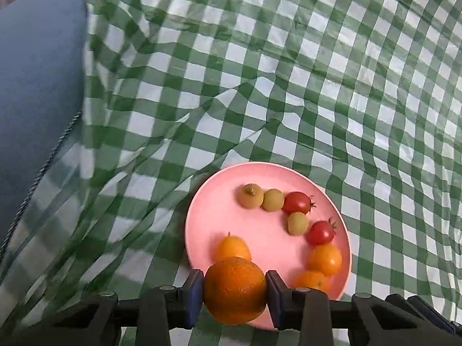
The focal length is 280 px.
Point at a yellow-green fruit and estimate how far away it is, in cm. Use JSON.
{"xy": [273, 203], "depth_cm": 32.3}
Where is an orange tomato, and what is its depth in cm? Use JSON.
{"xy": [325, 258], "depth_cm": 29.0}
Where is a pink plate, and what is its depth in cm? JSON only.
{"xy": [215, 214], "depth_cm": 30.6}
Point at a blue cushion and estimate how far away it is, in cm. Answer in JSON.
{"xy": [15, 92], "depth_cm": 17.2}
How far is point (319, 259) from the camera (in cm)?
29.2
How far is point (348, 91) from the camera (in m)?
0.454
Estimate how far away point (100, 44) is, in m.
0.263
